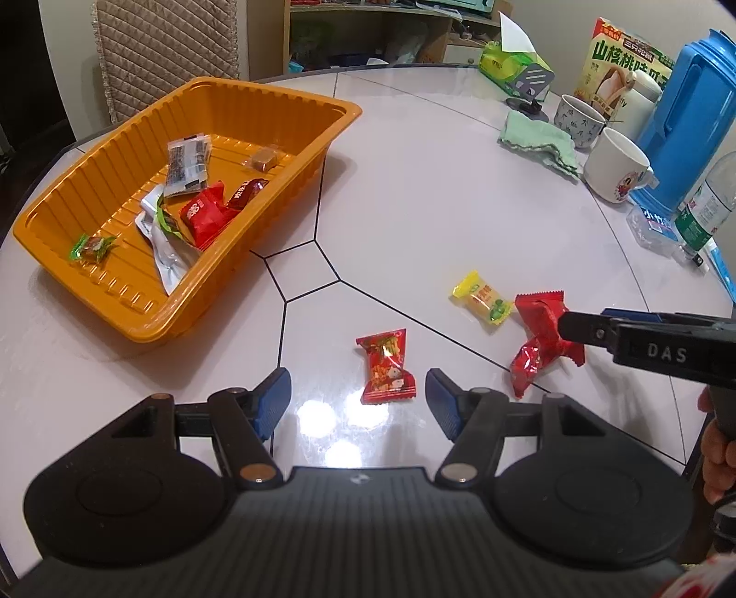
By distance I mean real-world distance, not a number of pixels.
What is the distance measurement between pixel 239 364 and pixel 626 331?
0.757ft

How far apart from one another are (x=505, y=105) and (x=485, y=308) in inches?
18.26

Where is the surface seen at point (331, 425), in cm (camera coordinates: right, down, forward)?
(-1.7, 8.3, 20.0)

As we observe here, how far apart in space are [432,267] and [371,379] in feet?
0.379

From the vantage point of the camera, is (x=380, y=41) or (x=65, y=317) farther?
(x=380, y=41)

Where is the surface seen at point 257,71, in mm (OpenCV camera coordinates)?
(-363, -784, 1002)

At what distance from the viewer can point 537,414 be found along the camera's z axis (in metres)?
0.084

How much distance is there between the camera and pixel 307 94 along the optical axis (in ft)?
0.967

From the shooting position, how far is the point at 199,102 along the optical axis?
1.045 ft

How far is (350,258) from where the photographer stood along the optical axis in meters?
0.273

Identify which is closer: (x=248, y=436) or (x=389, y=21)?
(x=248, y=436)

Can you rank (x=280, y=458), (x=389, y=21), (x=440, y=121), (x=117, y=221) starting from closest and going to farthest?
(x=280, y=458), (x=117, y=221), (x=440, y=121), (x=389, y=21)

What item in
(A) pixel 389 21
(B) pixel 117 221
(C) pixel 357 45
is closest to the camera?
(B) pixel 117 221

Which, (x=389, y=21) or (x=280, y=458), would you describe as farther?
(x=389, y=21)

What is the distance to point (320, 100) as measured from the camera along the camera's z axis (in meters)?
0.290

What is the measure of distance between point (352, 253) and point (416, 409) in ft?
0.432

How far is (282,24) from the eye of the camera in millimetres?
693

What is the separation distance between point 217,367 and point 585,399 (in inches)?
11.01

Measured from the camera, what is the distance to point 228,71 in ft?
2.779

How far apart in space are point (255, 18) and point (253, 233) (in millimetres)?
1099

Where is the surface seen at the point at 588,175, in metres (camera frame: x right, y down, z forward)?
(0.322, -0.162, 0.384)

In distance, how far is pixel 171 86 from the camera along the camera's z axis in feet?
2.565

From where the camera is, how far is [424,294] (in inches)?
10.29
